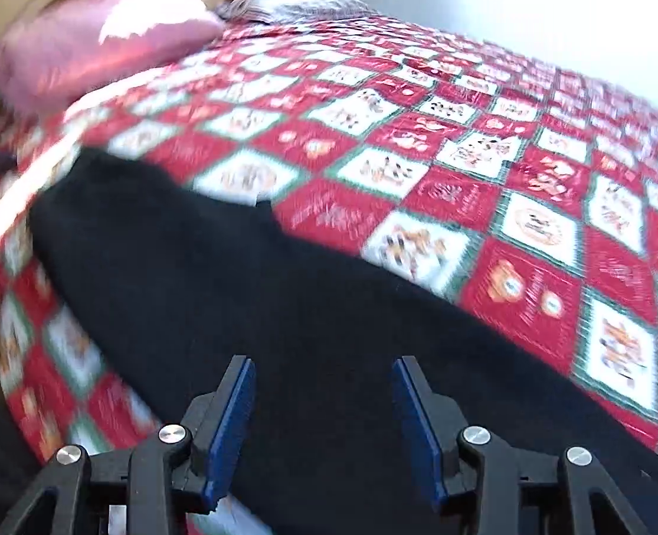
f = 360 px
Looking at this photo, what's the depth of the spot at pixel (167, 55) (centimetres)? Around 71.2 cm
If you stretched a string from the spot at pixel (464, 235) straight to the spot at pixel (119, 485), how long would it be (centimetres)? Around 29.2 cm
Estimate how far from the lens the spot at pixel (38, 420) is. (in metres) Around 0.191 m
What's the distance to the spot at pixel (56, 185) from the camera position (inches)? Around 12.3 in
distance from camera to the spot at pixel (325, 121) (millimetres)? Around 436 mm
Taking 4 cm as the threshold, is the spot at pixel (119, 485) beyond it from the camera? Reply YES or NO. YES
